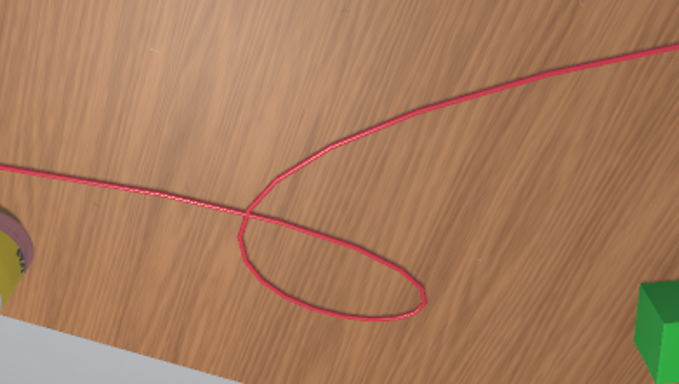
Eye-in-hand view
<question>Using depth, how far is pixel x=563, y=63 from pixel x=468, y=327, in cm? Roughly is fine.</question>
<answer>16 cm</answer>
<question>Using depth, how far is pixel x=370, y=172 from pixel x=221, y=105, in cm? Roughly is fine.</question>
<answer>8 cm</answer>
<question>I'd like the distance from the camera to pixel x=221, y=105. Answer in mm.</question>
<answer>399 mm</answer>
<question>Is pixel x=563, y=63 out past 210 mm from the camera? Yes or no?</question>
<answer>yes</answer>
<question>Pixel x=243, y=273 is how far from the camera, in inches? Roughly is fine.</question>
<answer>17 in</answer>
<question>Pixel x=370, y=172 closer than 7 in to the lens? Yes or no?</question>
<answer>no</answer>
